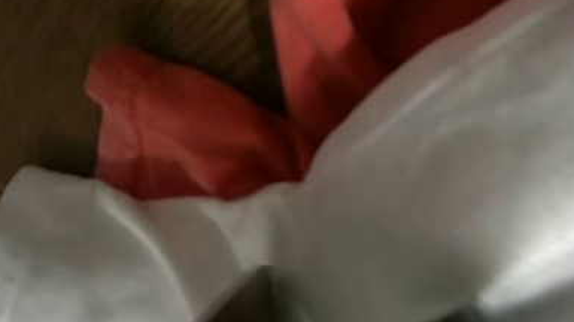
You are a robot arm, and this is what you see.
Question: I need to line up with the white cloth at (568,181). How far sideways?
Answer: 32 millimeters right

